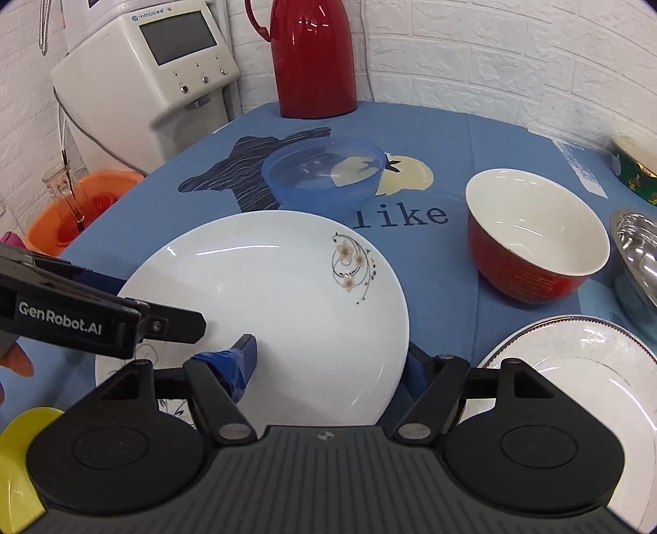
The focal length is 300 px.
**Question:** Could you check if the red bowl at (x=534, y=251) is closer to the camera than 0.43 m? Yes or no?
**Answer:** yes

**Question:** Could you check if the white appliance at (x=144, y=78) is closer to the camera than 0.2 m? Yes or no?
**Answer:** no

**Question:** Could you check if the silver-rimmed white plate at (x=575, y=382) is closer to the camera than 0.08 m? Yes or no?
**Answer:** no

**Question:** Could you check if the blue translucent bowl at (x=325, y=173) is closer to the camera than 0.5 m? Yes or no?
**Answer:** yes

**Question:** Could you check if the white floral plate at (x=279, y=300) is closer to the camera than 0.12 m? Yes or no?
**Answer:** no

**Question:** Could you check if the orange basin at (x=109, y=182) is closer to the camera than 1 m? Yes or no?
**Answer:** yes

